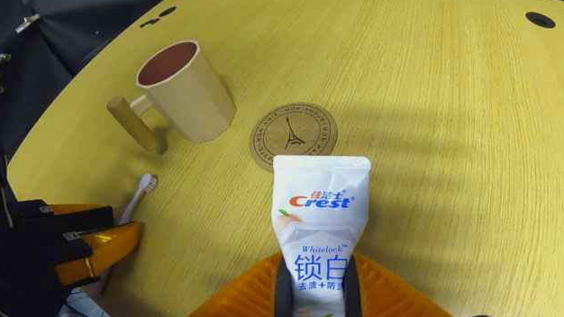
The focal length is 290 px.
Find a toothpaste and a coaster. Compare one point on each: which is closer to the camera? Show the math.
Toothpaste: at (319, 212), depth ≈ 13.4 cm
Coaster: at (295, 131), depth ≈ 28.2 cm
Comparison: 13.4 < 28.2
Closer: toothpaste
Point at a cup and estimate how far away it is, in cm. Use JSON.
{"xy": [183, 89], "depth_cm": 24.6}
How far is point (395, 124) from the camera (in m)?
0.266
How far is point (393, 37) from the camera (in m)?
0.356
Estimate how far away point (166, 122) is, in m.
0.342
